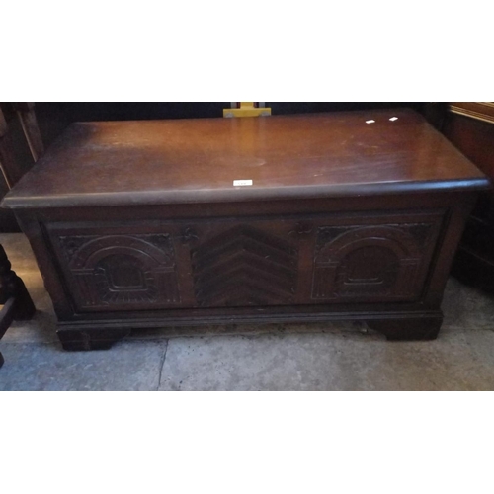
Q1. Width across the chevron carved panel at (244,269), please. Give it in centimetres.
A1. About 22.9 centimetres across.

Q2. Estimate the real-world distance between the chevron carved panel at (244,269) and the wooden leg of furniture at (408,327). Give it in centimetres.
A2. roughly 42.3 centimetres

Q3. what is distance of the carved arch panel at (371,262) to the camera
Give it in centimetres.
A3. I'd estimate 132.5 centimetres.

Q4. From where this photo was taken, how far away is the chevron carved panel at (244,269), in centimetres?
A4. I'd estimate 132.4 centimetres.

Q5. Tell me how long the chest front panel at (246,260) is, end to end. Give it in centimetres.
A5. It comes to about 81.5 centimetres.

